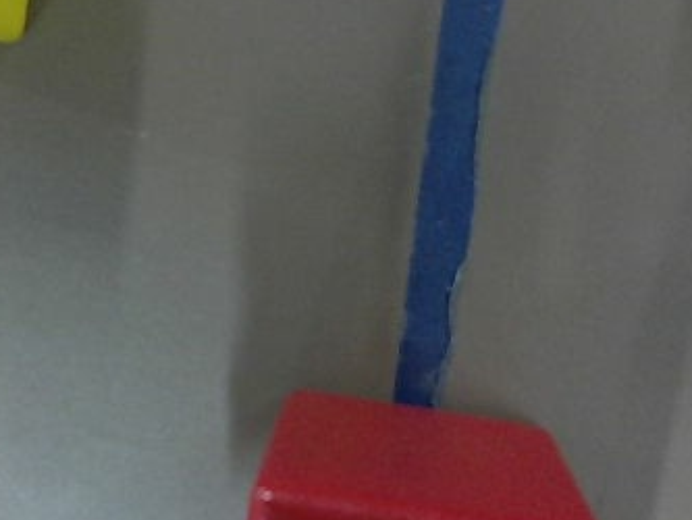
(1) Camera distance of the spot at pixel 219,346?
Solution: Around 179 millimeters.
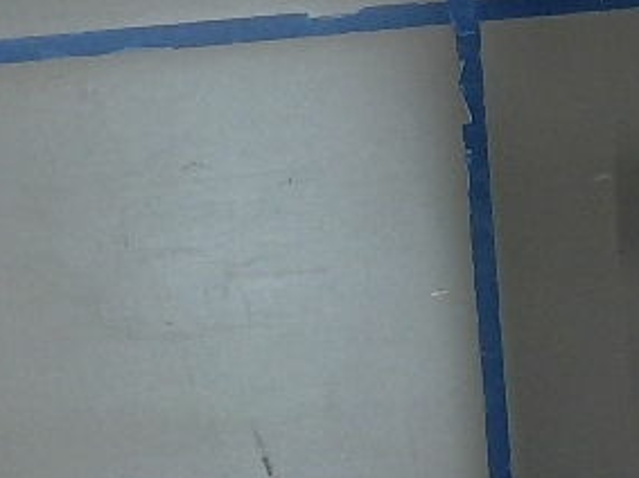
(2) Camera distance of the spot at pixel 326,98?
Solution: Around 428 millimeters.
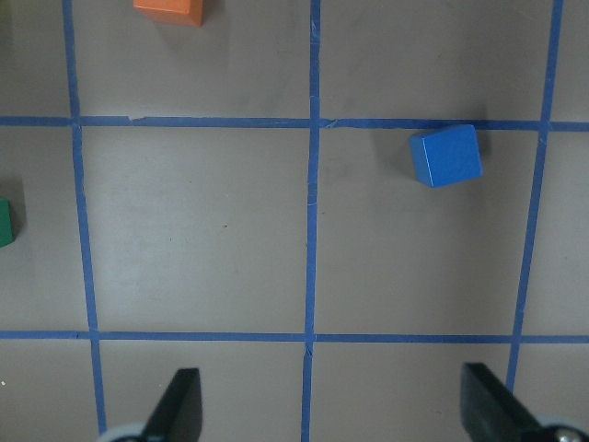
(3) Camera distance of the spot at pixel 84,113?
Solution: Around 440 millimeters.
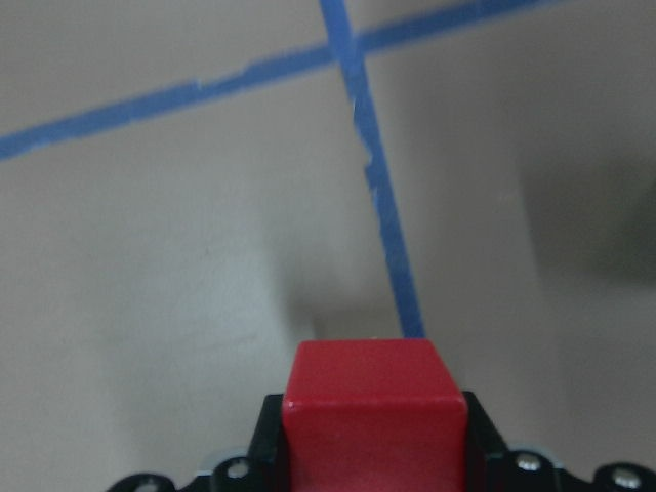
(4) Camera distance of the spot at pixel 339,299?
Solution: Around 195 millimeters.
